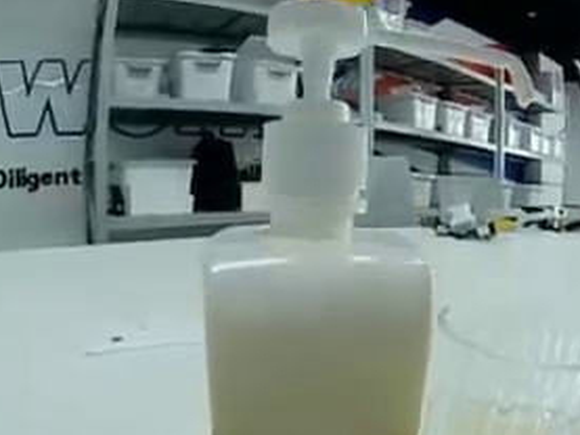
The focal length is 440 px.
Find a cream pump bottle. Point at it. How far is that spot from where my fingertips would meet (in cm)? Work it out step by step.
Where the fingertips would meet: pixel (288, 434), depth ~ 12.4 cm
Cream pump bottle: pixel (317, 304), depth ~ 10.3 cm
Forward = object depth - fingertip depth = 10.3 - 12.4 = -2.1 cm
Right of the fingertips ~ 0.7 cm
Down from the fingertips ~ -4.1 cm
Straight-line distance = sqrt(forward**2 + right**2 + down**2) = sqrt((-2.1)**2 + 0.7**2 + (-4.1)**2) = 4.7 cm
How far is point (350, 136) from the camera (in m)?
0.119
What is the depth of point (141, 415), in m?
0.241
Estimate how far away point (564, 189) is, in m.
4.297
